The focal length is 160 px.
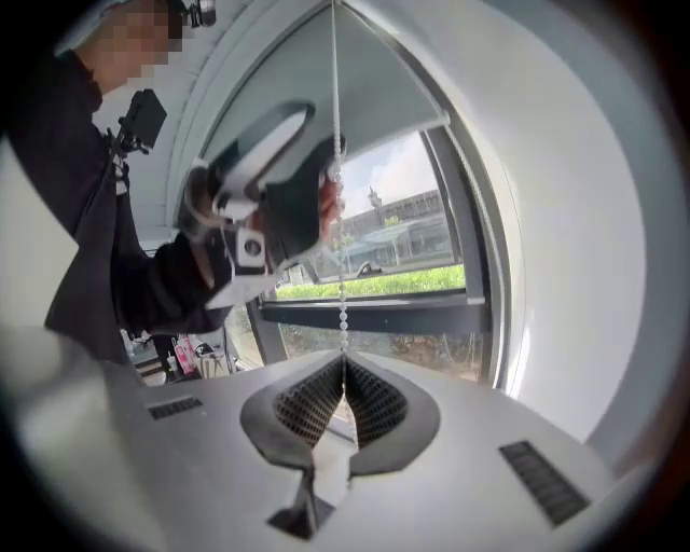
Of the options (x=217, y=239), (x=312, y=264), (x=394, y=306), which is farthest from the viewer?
(x=312, y=264)

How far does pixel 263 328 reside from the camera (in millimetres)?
746

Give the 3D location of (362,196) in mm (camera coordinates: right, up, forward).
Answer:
(74, 319, 632)

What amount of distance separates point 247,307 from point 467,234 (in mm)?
900

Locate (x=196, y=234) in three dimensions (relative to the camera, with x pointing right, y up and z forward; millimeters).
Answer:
(-133, 36, 115)

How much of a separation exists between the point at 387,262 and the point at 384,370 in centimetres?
65.6

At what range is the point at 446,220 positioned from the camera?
0.518m

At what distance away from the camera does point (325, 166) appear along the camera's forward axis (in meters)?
0.126

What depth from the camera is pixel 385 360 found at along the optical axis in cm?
9.1

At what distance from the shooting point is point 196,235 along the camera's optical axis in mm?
116

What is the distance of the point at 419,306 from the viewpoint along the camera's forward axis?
0.328 m

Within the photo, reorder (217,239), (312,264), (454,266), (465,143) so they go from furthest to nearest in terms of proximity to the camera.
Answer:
(312,264) → (454,266) → (465,143) → (217,239)

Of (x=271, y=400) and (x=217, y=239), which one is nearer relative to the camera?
(x=271, y=400)

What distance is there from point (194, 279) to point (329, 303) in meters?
0.385

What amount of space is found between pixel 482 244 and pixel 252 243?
1.125 ft

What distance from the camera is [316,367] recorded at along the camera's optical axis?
0.084m

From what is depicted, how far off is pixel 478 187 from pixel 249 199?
13.18 inches

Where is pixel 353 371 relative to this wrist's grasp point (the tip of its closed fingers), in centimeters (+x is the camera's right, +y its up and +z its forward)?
(1.2, -0.7, -1.5)

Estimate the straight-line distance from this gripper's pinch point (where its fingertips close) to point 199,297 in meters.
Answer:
0.142

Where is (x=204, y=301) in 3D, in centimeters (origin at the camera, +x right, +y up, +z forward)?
(-13.7, -2.7, 12.9)

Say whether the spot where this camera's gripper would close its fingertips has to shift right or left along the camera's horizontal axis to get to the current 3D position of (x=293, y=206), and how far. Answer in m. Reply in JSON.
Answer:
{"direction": "left", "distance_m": 0.040}

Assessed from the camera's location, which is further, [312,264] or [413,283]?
[312,264]

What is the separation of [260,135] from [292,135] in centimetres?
2.2

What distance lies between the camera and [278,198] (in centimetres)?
14.2

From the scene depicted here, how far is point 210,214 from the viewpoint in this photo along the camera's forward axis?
4.34 inches

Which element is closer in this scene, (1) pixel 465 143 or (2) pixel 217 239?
(2) pixel 217 239

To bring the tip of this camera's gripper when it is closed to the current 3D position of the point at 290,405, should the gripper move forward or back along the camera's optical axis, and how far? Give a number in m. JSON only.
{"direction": "back", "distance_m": 0.045}
